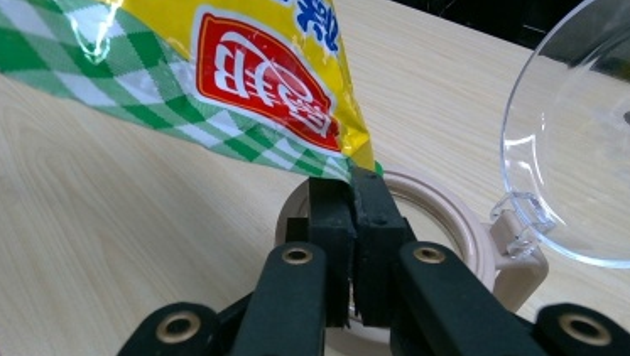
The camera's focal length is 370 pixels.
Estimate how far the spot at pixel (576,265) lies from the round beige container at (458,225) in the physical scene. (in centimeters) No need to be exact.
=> ~16 cm
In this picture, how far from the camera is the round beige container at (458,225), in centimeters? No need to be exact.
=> ~14 cm
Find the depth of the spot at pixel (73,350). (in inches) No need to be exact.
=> ~7 in
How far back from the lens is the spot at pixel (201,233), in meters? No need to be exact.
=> ~0.24 m
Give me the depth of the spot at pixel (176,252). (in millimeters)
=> ~232 mm
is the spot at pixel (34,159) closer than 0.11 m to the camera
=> No
